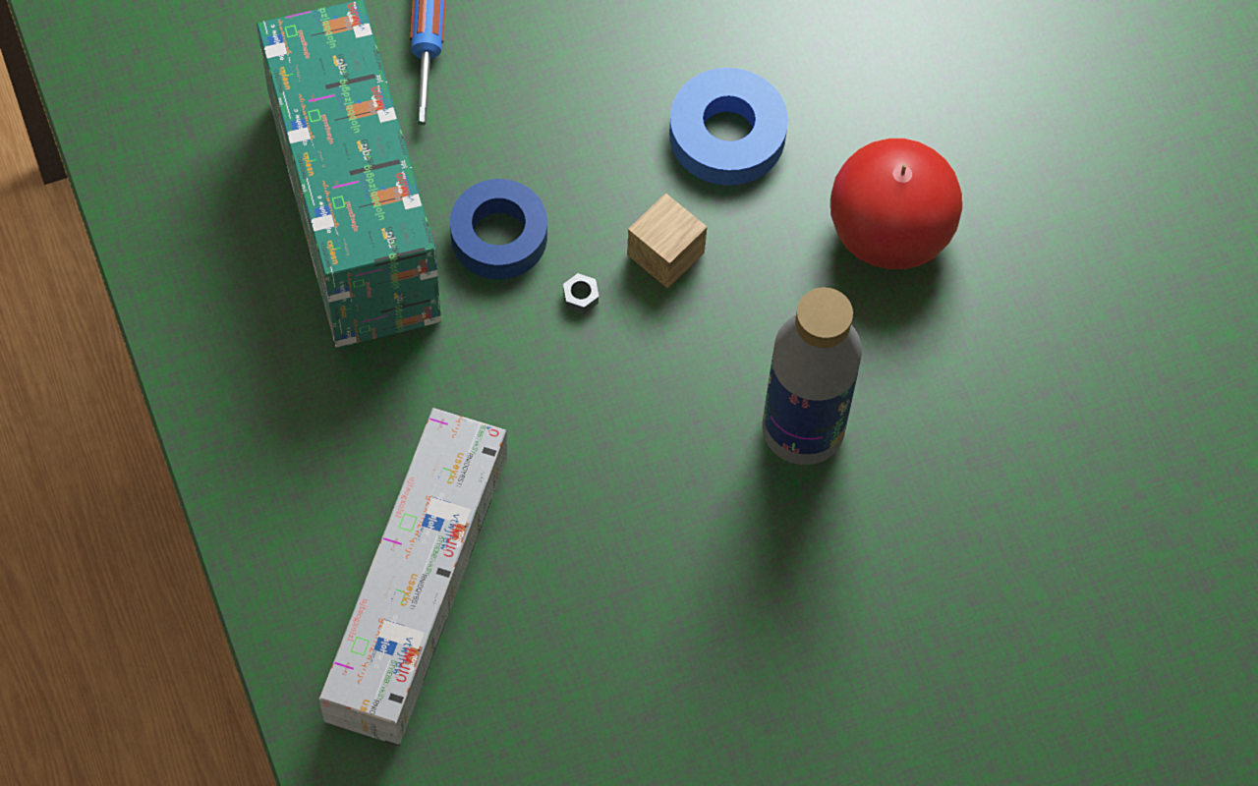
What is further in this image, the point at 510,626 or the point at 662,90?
the point at 662,90

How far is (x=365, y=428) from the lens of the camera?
1.707 metres

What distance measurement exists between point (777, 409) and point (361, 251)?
0.820ft

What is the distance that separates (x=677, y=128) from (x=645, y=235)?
3.31 inches

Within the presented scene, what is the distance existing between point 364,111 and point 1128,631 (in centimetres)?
52.6

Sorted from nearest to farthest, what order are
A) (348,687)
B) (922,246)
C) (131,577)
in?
(348,687) < (922,246) < (131,577)

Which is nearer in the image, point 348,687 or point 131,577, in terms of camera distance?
point 348,687

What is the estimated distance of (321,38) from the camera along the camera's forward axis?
170.8 centimetres

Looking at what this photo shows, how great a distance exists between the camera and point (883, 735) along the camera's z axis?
163.5cm

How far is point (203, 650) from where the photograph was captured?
2.317 metres

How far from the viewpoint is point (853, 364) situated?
1610 millimetres

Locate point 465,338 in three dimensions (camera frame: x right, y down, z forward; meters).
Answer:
(-0.096, -0.032, 1.733)

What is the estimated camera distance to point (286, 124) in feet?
5.523

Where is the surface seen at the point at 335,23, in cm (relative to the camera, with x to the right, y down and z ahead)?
(-17.0, -21.5, 171.3)

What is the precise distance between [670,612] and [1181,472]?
31.0 cm

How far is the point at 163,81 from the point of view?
5.912 ft

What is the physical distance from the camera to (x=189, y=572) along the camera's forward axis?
92.30 inches

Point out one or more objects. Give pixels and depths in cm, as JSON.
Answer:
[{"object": "box", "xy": [350, 173], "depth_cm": 167.1}]
